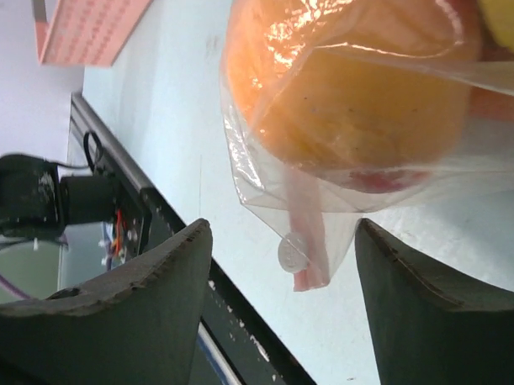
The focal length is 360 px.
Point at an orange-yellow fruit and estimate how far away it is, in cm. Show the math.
Location: (355, 115)
Edges: (230, 86), (467, 86)
Size in pixels = 467 - 230 = 237 px
Physical size ~ 6.4 cm
Distance from the camera = focal length * physical size / size in pixels = 360 * 6.4 / 237 = 9.7 cm
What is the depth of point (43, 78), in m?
0.628
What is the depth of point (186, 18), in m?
0.335
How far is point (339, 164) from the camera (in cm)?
10.1
